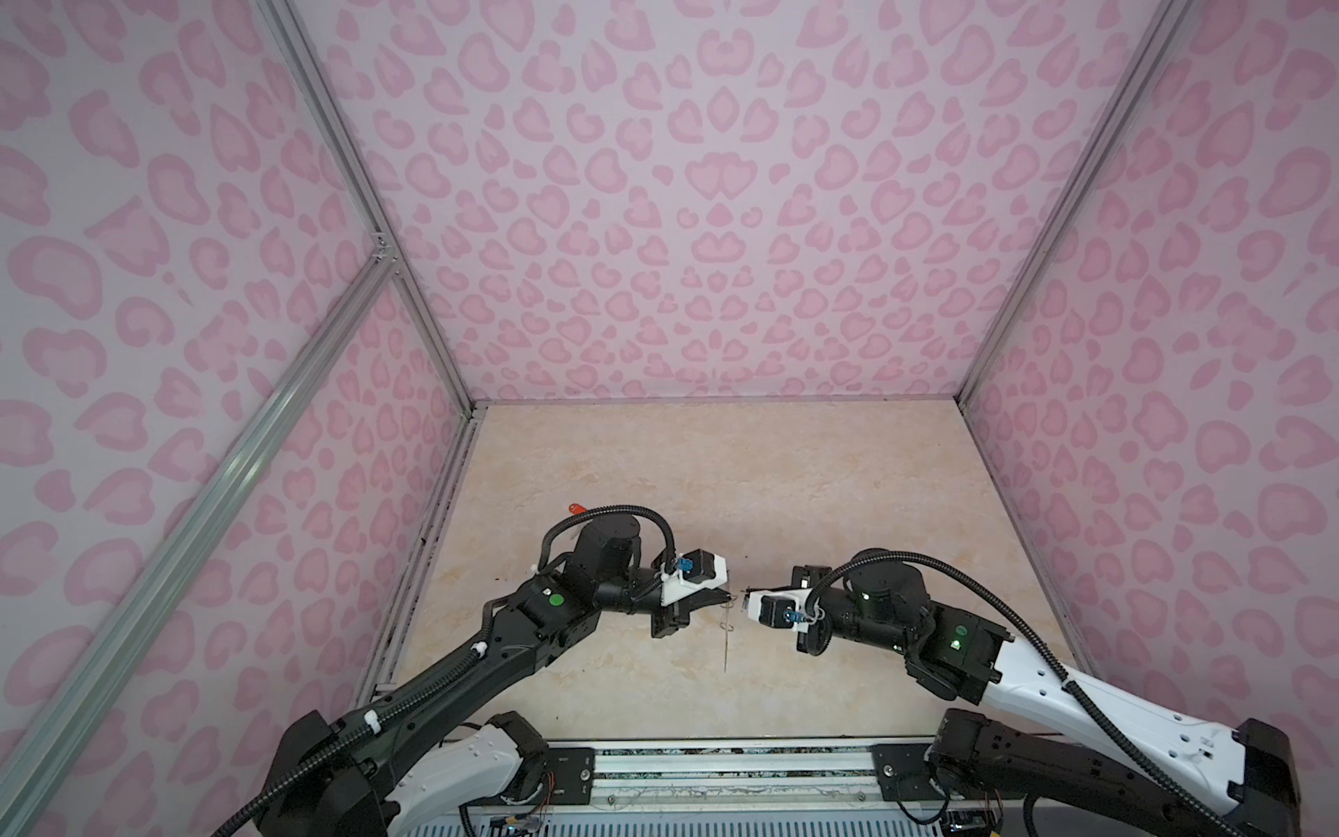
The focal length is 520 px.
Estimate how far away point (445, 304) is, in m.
1.055
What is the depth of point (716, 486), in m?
1.076
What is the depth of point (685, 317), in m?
1.093
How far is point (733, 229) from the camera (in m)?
0.950
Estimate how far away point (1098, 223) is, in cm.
86.0
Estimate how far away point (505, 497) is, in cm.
106.5
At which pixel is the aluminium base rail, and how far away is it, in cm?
(811, 775), 75.9 cm
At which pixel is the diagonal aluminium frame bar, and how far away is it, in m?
(379, 266), 0.900 m
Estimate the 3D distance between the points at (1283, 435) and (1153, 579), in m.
0.273
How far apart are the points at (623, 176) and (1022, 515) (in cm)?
101.7
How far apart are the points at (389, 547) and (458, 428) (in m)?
0.350
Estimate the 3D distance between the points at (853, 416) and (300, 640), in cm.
110.4
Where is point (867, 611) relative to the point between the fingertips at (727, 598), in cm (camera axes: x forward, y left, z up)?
-14.3, -13.9, 2.8
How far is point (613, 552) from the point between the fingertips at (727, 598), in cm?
20.5
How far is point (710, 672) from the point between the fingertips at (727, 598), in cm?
21.9
